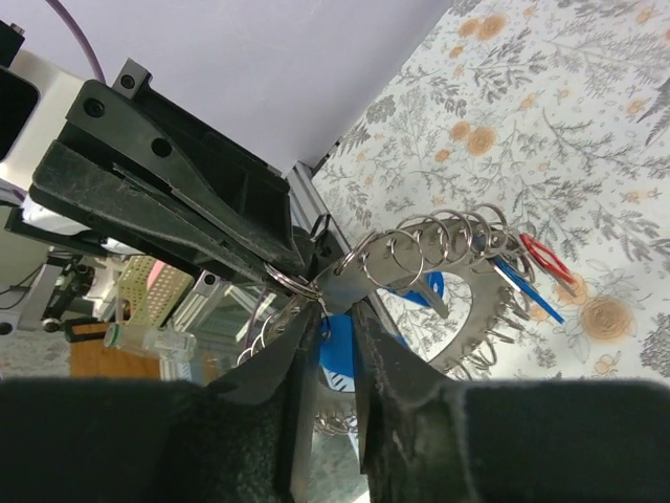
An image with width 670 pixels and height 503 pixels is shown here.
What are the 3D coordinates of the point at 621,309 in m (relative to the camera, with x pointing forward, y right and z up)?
(0.356, 0.248, -0.047)

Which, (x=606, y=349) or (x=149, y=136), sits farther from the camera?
(x=606, y=349)

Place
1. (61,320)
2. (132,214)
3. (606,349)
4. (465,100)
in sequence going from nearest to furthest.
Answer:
(132,214) < (606,349) < (465,100) < (61,320)

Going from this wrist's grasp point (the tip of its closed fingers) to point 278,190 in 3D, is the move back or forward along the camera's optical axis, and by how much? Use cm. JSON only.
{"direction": "forward", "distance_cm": 6.3}

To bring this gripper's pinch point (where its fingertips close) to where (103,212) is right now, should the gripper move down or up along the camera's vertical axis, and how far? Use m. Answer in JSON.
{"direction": "up", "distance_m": 0.037}

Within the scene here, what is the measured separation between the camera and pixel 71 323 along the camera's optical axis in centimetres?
152.7

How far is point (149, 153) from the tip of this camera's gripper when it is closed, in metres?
0.101

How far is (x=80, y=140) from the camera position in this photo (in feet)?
0.563

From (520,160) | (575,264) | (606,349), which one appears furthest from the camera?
(520,160)

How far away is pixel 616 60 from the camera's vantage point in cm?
42.8

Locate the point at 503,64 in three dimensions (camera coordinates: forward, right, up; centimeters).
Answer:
(53.2, 21.5, 25.1)

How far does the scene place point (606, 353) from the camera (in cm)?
35.3

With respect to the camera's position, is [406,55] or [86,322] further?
[86,322]

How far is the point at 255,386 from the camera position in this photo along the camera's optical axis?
0.074 meters

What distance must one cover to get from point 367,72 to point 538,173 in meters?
0.415

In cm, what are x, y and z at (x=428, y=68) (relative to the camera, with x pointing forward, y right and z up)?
(63.1, 13.9, 29.0)

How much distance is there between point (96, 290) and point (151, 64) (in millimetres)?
958

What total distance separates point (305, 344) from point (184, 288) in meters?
0.971

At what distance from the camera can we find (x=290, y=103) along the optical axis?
733 mm

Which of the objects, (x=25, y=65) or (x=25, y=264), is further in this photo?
(x=25, y=264)

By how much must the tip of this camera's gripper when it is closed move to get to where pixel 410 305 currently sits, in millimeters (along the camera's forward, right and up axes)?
(368, 92, -44)

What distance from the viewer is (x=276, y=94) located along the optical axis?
715 mm

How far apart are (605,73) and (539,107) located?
69 millimetres

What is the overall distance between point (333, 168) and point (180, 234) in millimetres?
585

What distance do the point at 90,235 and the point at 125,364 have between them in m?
1.912

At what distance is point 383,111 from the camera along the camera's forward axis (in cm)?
67.8

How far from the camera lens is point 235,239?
15.8cm
